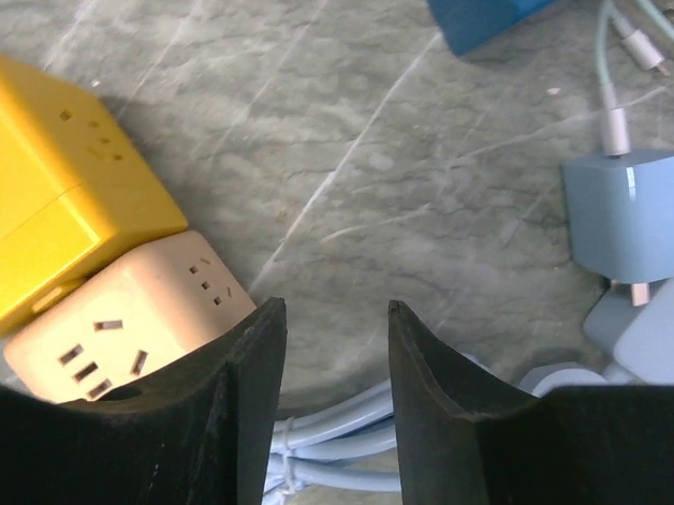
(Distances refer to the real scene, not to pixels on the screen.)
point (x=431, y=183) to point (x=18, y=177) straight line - 5.4 inches
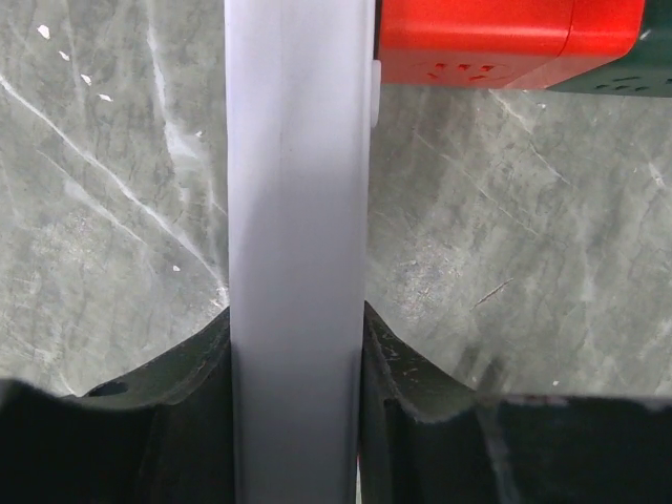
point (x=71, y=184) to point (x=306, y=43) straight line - 4.8 inches
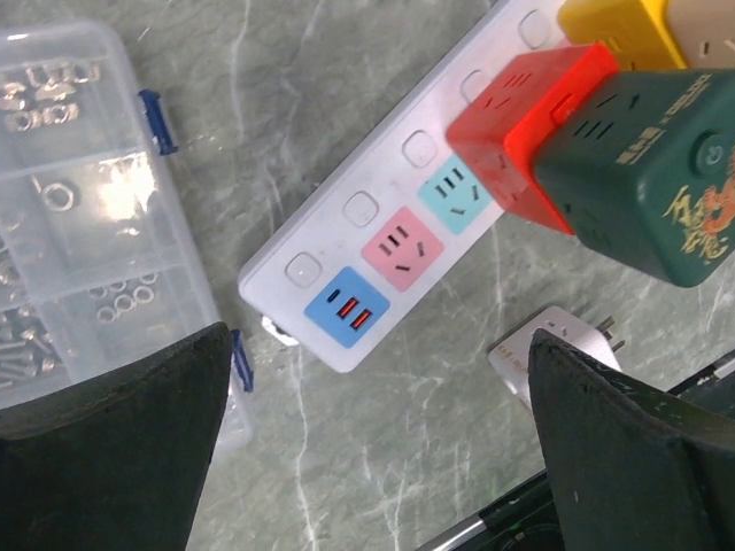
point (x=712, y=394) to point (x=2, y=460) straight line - 18.3 inches
